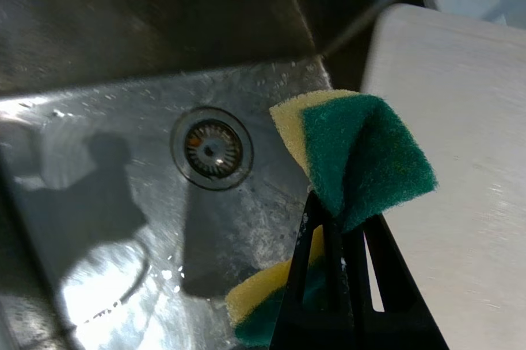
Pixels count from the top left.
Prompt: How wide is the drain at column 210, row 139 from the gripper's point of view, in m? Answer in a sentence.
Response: A grasp on the drain at column 210, row 139 requires a jaw opening of about 0.114 meters.

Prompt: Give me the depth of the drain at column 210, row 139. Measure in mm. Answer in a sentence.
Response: From where the picture was taken, the drain at column 210, row 139 is about 524 millimeters away.

